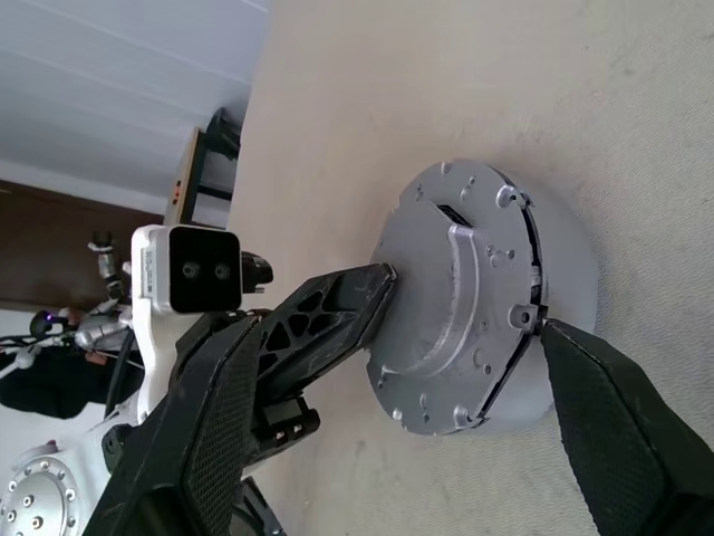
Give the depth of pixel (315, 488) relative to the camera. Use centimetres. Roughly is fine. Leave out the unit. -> 26
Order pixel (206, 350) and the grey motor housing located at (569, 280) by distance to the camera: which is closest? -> pixel (206, 350)
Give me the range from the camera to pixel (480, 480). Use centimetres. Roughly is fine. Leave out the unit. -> 15
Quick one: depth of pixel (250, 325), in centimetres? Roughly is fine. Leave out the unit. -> 10
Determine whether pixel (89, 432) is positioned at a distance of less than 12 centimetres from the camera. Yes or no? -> no
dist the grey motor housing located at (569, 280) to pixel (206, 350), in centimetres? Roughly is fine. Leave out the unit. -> 9
